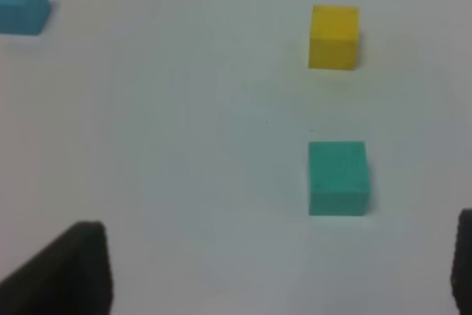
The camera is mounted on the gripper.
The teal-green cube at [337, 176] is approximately 43 millimetres in width.
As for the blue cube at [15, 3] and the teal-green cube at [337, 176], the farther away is the blue cube.
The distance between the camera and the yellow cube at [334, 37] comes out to 438 millimetres.
